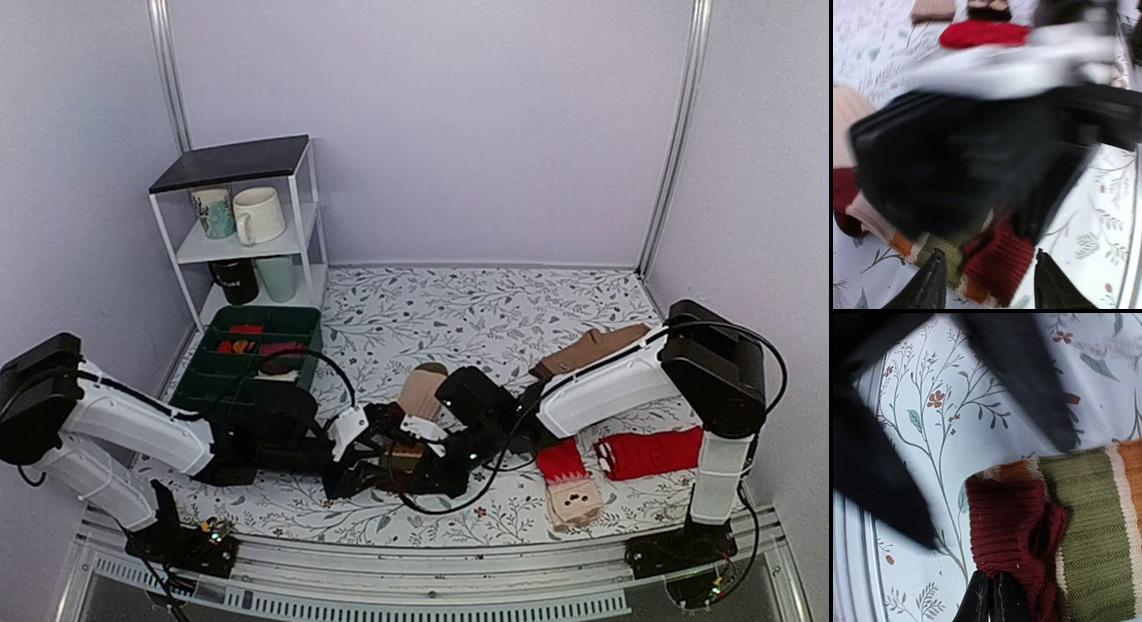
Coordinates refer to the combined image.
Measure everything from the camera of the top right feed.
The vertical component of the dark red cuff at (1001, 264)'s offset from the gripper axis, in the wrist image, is 27 millimeters down.
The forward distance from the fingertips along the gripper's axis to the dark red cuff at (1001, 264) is 18 millimeters.
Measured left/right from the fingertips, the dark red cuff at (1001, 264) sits 7 millimeters right.
